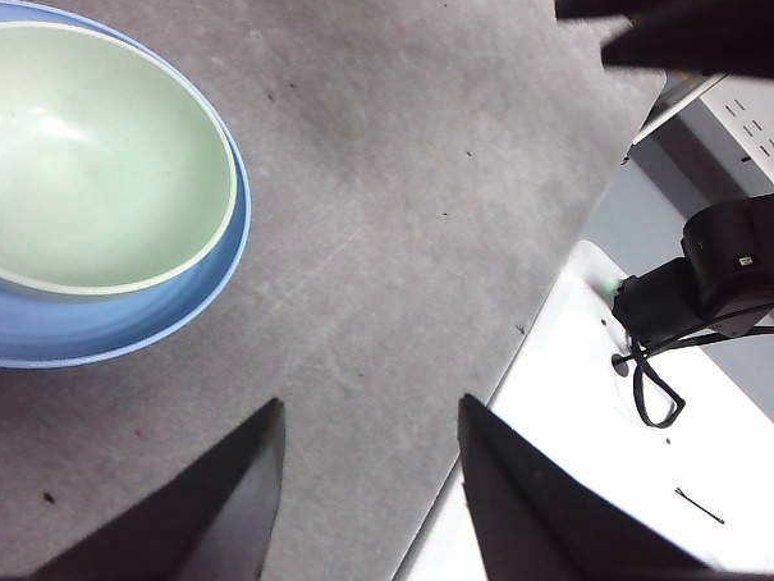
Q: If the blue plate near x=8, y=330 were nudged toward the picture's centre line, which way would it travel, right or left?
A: right
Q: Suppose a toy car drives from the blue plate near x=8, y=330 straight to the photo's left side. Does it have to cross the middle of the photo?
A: no
